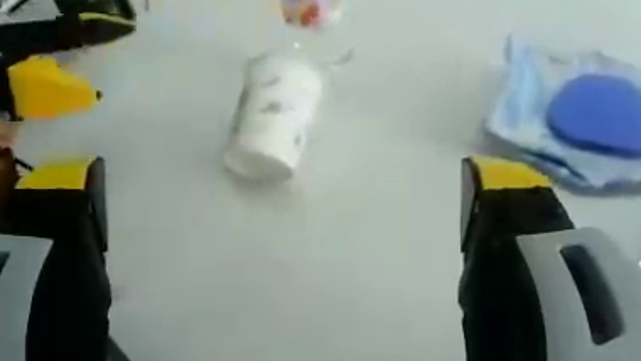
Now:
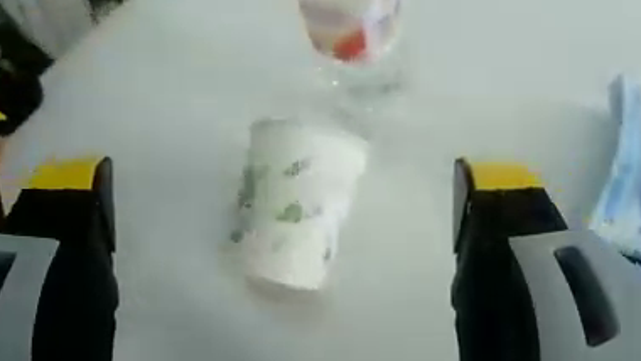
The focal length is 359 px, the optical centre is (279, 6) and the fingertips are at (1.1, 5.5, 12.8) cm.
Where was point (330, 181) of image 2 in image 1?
[299, 89]
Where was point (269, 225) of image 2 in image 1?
[254, 117]
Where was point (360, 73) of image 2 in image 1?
[315, 37]
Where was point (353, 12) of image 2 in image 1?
out of view
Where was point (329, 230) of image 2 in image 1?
[300, 123]
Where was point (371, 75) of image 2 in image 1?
[326, 45]
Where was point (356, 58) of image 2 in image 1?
[313, 23]
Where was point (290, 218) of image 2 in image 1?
[271, 110]
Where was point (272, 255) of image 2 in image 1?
[256, 135]
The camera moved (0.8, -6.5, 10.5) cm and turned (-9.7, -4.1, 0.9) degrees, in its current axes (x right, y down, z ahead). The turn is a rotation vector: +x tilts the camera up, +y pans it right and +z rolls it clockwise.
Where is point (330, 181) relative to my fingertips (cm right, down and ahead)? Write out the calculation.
Same point in image 1: (299, 89)
Lens distortion: too large to triangulate
Depth by eye ~ 15.5 cm
Right of the camera ~ 2.4 cm
Down from the camera ~ 8.3 cm
From the fingertips = (right, down, depth) - fingertips = (2.4, 8.3, 15.5) - (1.1, 5.5, 12.8) = (1.3, 2.8, 2.7) cm
Between the fingers? no
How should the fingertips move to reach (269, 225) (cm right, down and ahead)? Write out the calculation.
Same point in image 1: (254, 117)
Lens distortion: too large to triangulate
Depth by eye ~ 14.3 cm
Right of the camera ~ -0.5 cm
Down from the camera ~ 10.1 cm
From the fingertips = (right, down, depth) - fingertips = (-0.5, 10.1, 14.3) - (1.1, 5.5, 12.8) = (-1.6, 4.6, 1.5) cm
Between the fingers? no
